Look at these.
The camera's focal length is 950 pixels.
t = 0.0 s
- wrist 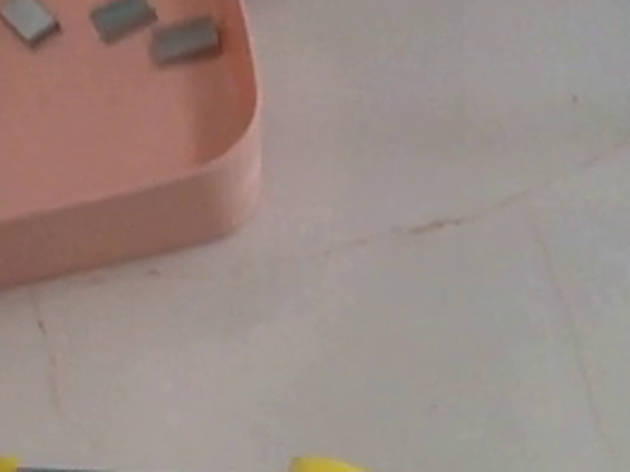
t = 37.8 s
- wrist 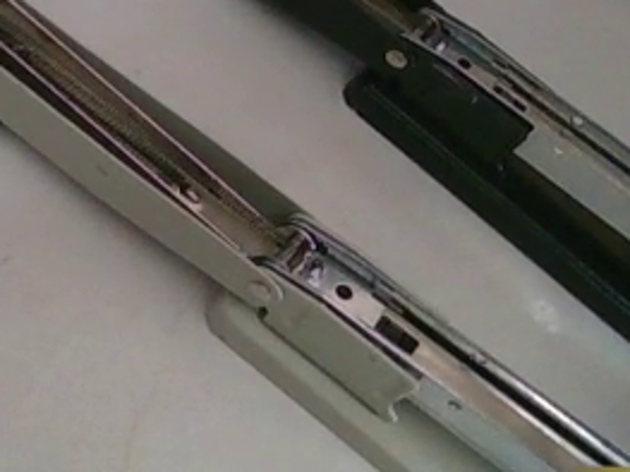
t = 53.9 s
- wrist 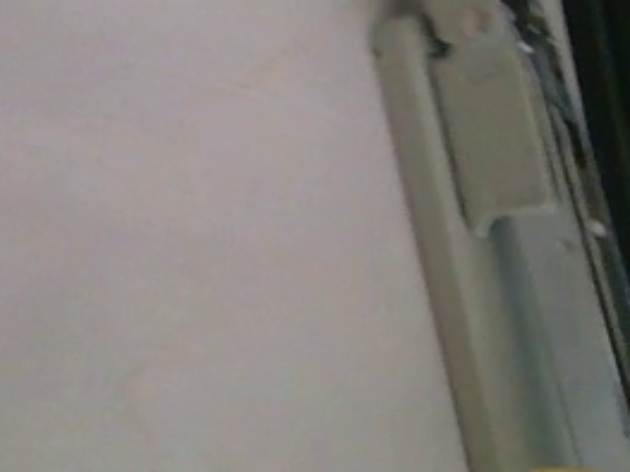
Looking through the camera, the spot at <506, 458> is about 8.8 inches away.
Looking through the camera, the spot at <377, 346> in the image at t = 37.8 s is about 8.7 inches away.
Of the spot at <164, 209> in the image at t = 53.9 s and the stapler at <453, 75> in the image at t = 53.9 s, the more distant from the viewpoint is the stapler at <453, 75> in the image at t = 53.9 s.
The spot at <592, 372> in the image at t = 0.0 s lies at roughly 9.3 inches from the camera.
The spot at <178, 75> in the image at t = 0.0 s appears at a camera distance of 11.4 inches.
